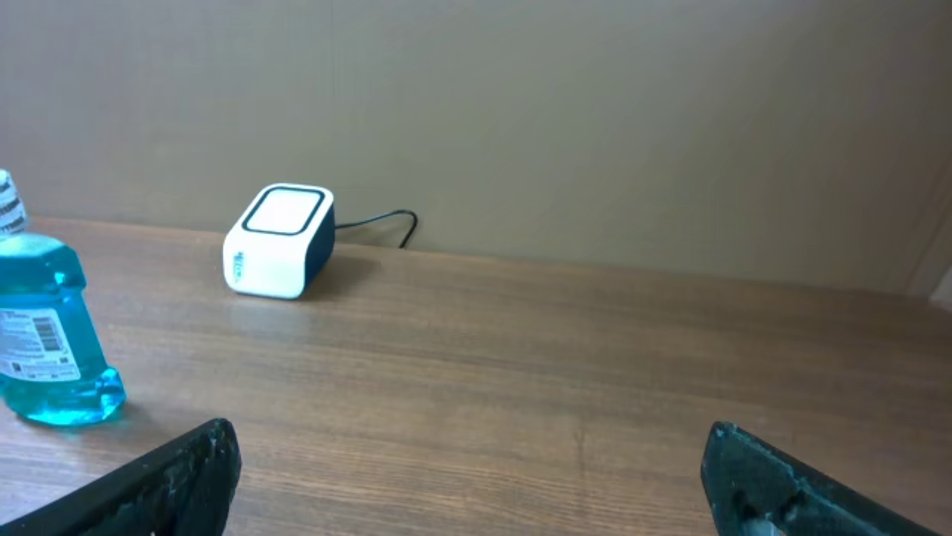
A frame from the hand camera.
Relative to the white barcode scanner, does the blue mouthwash bottle at pixel (64, 392) belong to the background or the foreground of the shot?

the foreground

Would a block dropped immediately to the image-right of the white barcode scanner crowd the space between the white barcode scanner and the blue mouthwash bottle at pixel (64, 392)?

no

Were both items moved onto the same ray from the camera without changing their distances, which would be the occluder, the white barcode scanner or the blue mouthwash bottle at pixel (64, 392)?

the blue mouthwash bottle

If a detector's box slid from the blue mouthwash bottle at pixel (64, 392) onto the white barcode scanner by mistake, did it slide left or right?

right

